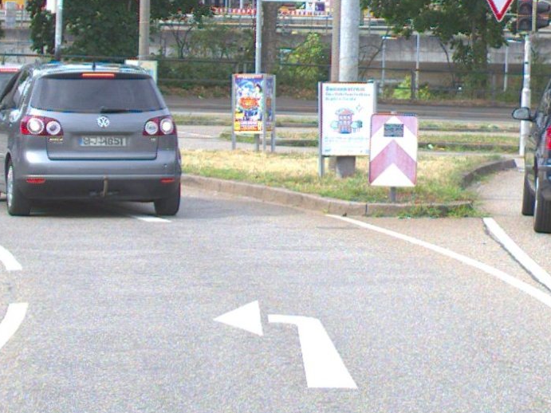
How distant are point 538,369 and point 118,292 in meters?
4.94

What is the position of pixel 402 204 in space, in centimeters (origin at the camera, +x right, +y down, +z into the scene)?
(131, -2, 2836)

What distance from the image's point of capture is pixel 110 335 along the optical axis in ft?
51.0

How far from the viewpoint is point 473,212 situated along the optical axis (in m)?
28.2

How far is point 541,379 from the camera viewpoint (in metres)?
13.7

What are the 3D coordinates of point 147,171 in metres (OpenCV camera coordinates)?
(-1.28, -0.35, 27.27)

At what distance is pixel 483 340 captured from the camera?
1567 cm

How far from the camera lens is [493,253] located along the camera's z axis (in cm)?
2305

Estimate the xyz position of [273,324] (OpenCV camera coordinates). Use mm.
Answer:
(-10, 698, 16236)

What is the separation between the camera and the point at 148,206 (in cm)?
2834

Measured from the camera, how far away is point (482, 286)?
762 inches

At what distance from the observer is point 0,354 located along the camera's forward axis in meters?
14.4

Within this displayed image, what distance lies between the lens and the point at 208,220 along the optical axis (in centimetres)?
2617

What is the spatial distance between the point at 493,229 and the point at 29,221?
4.38 meters
